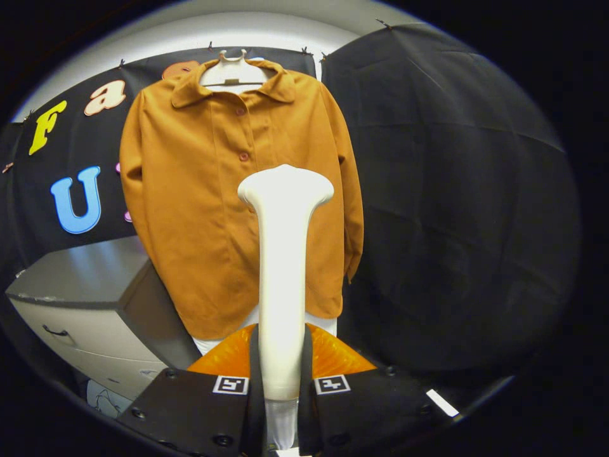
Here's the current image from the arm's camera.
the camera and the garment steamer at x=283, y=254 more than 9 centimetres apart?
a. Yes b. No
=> a
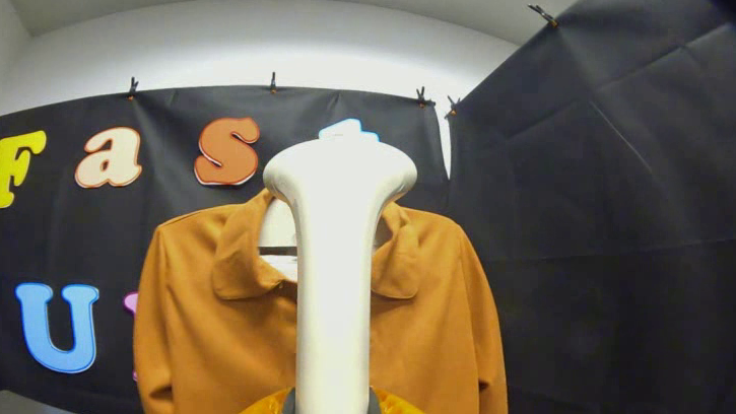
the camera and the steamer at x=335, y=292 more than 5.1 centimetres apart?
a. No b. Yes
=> b
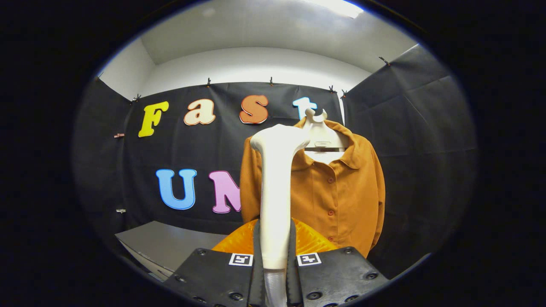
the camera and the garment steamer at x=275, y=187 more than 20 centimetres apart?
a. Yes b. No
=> b
